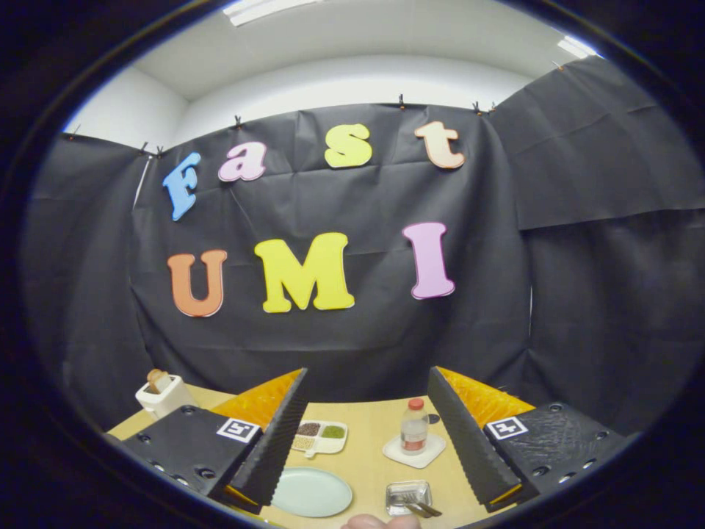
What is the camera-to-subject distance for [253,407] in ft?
0.278

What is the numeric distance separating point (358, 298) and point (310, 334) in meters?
0.232

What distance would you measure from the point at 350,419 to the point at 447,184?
3.476ft

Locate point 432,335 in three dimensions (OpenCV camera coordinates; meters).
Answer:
(0.289, 0.300, 0.799)

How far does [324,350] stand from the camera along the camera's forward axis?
79.2cm

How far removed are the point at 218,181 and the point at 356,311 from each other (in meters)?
0.872

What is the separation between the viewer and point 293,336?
0.808 m

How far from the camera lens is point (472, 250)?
829 millimetres

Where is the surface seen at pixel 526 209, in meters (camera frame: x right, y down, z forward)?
(0.712, -0.268, 0.756)

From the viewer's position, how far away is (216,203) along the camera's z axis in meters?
0.859

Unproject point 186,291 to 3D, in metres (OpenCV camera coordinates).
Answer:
(-0.719, 0.126, 0.826)

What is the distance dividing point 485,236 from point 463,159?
1.433 feet

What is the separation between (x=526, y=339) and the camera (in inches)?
28.42

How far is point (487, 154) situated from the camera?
2.802ft

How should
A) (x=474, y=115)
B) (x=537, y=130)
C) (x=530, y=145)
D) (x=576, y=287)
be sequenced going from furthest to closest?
(x=474, y=115)
(x=530, y=145)
(x=537, y=130)
(x=576, y=287)

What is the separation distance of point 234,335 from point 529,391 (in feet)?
4.044

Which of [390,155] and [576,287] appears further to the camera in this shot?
[390,155]

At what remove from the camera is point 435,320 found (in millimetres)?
805

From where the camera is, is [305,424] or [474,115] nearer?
[305,424]

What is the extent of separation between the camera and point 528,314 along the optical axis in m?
0.741

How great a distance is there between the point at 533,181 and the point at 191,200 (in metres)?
1.479

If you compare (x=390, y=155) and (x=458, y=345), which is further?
(x=390, y=155)

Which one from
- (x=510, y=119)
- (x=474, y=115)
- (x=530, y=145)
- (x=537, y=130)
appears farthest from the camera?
(x=474, y=115)
